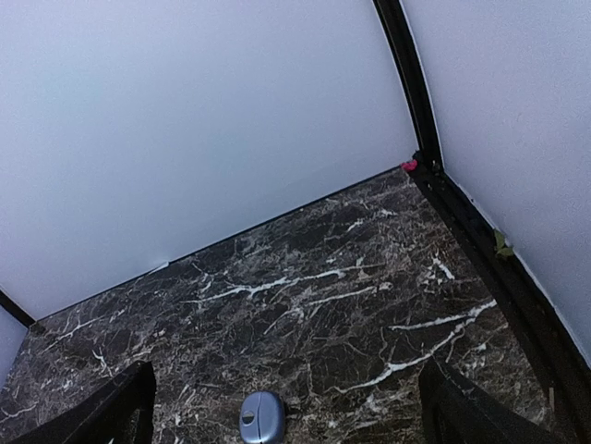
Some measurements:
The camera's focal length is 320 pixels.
### Estimate how far from the lens the point at (288,108) is. No need to be exact. Spell it out.
four hundred seventy-four millimetres

### Looking at this photo, what's the depth of the point at (171,296)? No need to be exact. Spell it out.
five hundred twenty millimetres

### Let me check the distance from the point at (34,387) to the point at (288,108). No need to be exact. Spell it out.
seven hundred ninety-two millimetres

### What's the distance from my viewpoint to the point at (88,244)? No need to be exact. Spell it out.
six hundred six millimetres

### what is distance between the point at (42,231) and the point at (171,296)
No need to be exact. Spell it out.
three hundred seventy-eight millimetres

### Depth-wise, how much farther is the point at (42,231) than the point at (511,424)? No need to be exact. Spell it out.
five hundred twenty-eight millimetres

### Depth reading at the point at (34,387)? No need to be exact. Spell it out.
four hundred eighty-nine millimetres

### Does the point at (242,314) sit beyond the 760 millimetres mark from the camera? Return a boolean.
false

